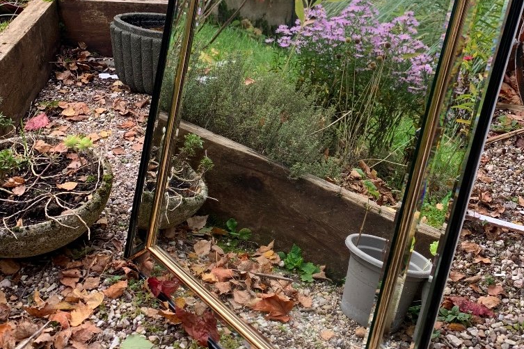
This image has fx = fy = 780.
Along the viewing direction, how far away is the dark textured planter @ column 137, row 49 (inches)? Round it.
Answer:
95 in
